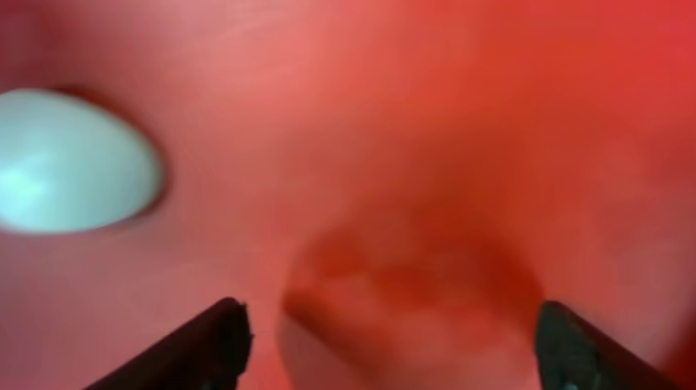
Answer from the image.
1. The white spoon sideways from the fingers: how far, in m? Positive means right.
-0.076
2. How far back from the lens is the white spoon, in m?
0.101
